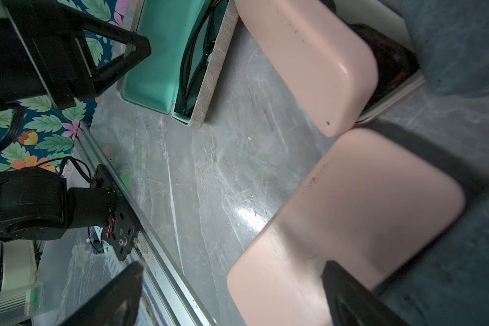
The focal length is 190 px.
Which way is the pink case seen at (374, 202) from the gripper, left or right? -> Right
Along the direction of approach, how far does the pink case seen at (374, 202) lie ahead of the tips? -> 2.8 centimeters
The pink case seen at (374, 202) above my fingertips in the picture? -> Yes
